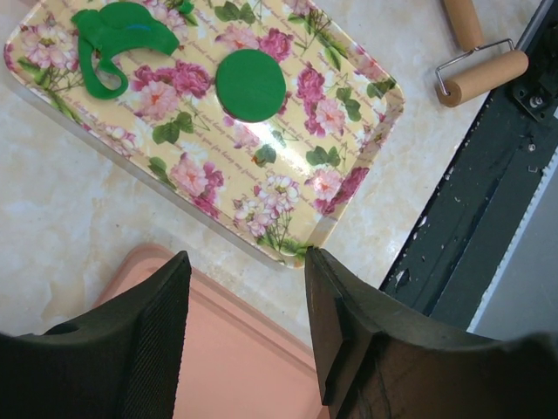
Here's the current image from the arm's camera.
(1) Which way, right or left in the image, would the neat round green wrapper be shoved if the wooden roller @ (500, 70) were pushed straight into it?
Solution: left
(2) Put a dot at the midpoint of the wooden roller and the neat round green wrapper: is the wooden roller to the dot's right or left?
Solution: right
